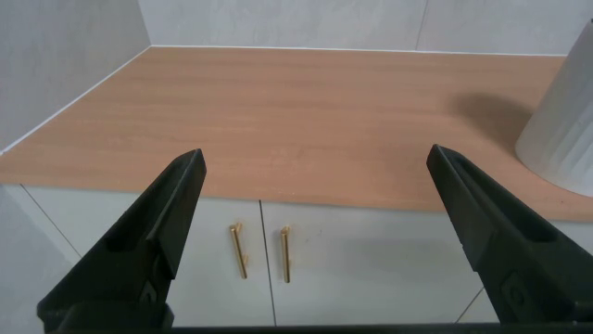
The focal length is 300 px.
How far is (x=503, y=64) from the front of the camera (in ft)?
2.639

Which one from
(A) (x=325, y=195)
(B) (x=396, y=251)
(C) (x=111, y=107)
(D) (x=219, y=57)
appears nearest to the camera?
(A) (x=325, y=195)

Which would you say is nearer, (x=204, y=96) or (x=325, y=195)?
(x=325, y=195)

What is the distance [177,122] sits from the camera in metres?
0.577

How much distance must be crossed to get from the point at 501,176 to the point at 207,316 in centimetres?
78.1

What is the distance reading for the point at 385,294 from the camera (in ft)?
2.058

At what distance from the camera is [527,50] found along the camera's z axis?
2.764 ft

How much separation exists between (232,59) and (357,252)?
62.0cm

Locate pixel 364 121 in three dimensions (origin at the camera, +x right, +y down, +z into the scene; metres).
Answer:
(0.133, -0.098, 0.576)

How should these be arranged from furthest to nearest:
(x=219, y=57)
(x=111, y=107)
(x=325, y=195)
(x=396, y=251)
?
(x=219, y=57), (x=111, y=107), (x=396, y=251), (x=325, y=195)

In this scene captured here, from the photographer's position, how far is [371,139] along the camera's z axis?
0.525 m

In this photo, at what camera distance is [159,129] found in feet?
1.829

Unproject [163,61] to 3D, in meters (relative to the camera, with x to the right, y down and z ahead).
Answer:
(-0.366, -0.308, 0.834)

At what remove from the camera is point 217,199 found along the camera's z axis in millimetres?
456

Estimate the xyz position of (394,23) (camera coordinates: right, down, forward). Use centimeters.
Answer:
(27.8, -41.5, 83.4)

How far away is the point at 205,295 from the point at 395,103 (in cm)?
62.3

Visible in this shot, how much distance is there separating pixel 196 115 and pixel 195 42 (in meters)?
0.457

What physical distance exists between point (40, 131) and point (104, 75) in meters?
0.235

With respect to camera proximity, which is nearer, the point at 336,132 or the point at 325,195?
the point at 325,195

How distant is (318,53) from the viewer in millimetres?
876

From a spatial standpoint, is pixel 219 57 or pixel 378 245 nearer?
pixel 378 245

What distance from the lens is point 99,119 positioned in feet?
1.940

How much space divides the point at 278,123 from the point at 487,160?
1.178 ft
